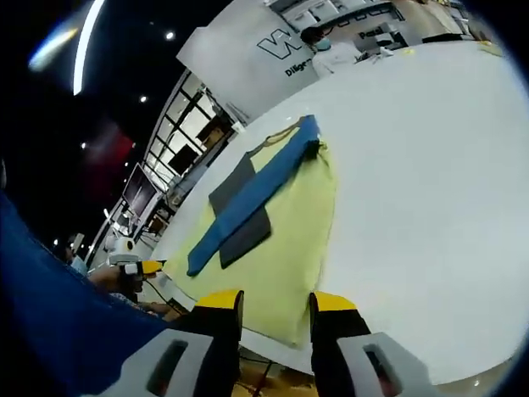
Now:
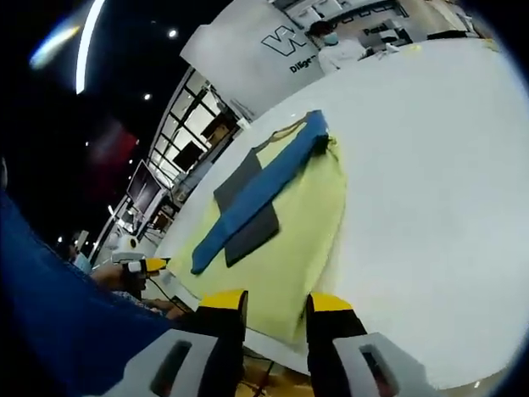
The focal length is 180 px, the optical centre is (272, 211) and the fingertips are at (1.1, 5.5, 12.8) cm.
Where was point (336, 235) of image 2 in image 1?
[328, 237]
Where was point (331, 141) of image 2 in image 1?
[321, 146]
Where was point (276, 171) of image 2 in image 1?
[269, 175]
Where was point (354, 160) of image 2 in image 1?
[346, 163]
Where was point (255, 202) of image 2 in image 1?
[249, 205]
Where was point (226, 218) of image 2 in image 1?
[221, 221]
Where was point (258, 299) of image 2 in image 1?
[254, 300]
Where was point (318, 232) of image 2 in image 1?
[309, 234]
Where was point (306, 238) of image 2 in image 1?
[297, 241]
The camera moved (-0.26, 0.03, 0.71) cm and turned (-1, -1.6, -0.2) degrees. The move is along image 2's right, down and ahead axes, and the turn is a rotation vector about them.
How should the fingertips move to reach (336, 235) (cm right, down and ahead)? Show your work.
In image 1: (328, 237)
Lens distortion: small
Corrected for the turn = (328, 237) rotated by (1, 1.6, 0.2) degrees = (333, 234)
Disparity in x = 333 - 336 = -3 px, too small to triangulate
Depth: about 14.7 cm
Right of the camera: about 5.6 cm
Down from the camera: about 2.1 cm
Offset = (right, down, depth) - fingertips = (5.6, 2.1, 14.7) - (1.1, 5.5, 12.8) = (4.5, -3.4, 1.9) cm
Would the fingertips close on that exact spot? no
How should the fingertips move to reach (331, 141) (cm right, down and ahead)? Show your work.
In image 1: (321, 146)
Lens distortion: small
Corrected for the turn = (321, 146) rotated by (1, 1.6, 0.2) degrees = (327, 142)
Disparity in x = 327 - 331 = -4 px, too small to triangulate
Depth: about 23.3 cm
Right of the camera: about 8.4 cm
Down from the camera: about -9.9 cm
Offset = (right, down, depth) - fingertips = (8.4, -9.9, 23.3) - (1.1, 5.5, 12.8) = (7.3, -15.4, 10.5) cm
Would the fingertips close on that exact spot? no
